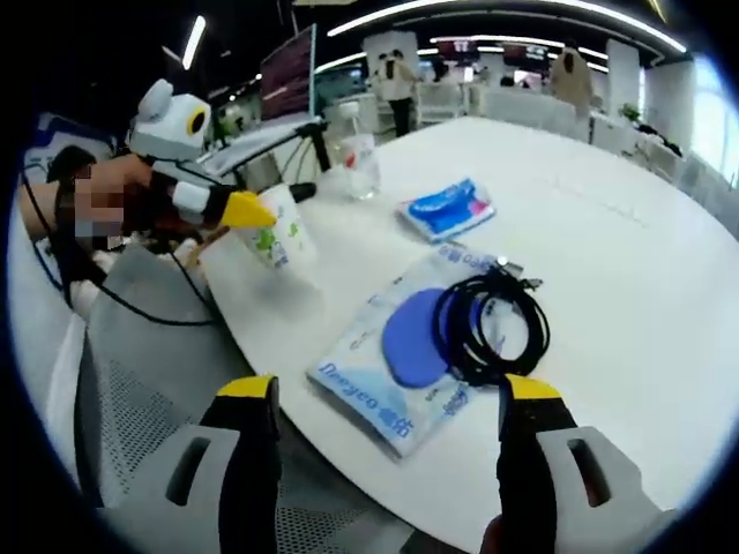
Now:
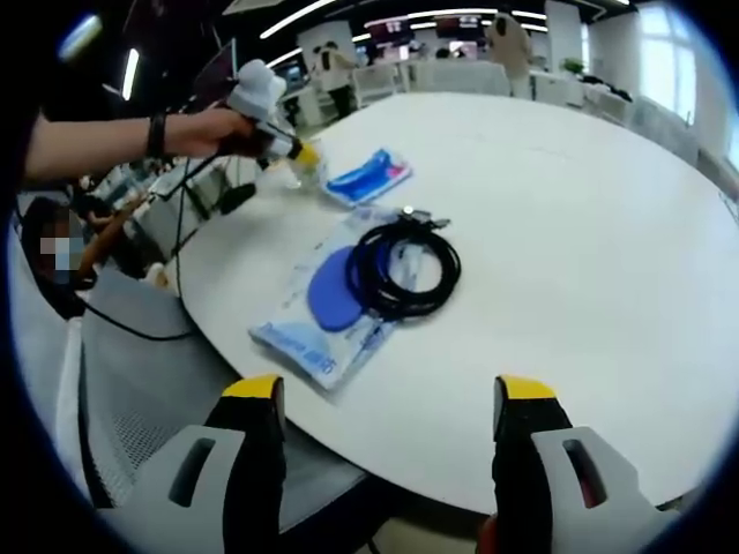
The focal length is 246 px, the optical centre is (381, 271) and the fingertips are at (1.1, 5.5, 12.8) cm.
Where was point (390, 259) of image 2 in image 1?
[482, 315]
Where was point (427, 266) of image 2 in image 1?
[515, 329]
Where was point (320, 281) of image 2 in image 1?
[399, 324]
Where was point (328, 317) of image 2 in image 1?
[406, 371]
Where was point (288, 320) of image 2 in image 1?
[356, 365]
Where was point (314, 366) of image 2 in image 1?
[388, 427]
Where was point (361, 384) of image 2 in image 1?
[435, 451]
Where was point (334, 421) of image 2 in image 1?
[400, 487]
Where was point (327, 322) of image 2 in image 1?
[404, 376]
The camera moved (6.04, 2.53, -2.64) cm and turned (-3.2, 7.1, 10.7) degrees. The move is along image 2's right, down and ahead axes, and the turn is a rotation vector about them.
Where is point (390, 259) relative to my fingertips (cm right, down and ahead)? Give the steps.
Same point in image 1: (482, 315)
Lens distortion: too large to triangulate
Depth by eye: about 25.2 cm
Right of the camera = (x - centre x) * depth / focal length = (390 - 381) * 25.2 / 246 = 0.9 cm
Down from the camera = (y - centre y) * depth / focal length = (259 - 271) * 25.2 / 246 = -1.2 cm
From the fingertips = (right, down, depth) - fingertips = (0.9, -1.2, 25.2) - (1.1, 5.5, 12.8) = (-0.2, -6.7, 12.4) cm
Would the fingertips close on that exact spot? no
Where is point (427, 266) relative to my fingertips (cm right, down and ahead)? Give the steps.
Same point in image 1: (515, 329)
Lens distortion: too large to triangulate
Depth by eye: about 24.7 cm
Right of the camera = (x - centre x) * depth / focal length = (427 - 381) * 24.7 / 246 = 4.6 cm
Down from the camera = (y - centre y) * depth / focal length = (266 - 271) * 24.7 / 246 = -0.5 cm
From the fingertips = (right, down, depth) - fingertips = (4.6, -0.5, 24.7) - (1.1, 5.5, 12.8) = (3.5, -6.0, 11.9) cm
Would the fingertips close on that exact spot? no
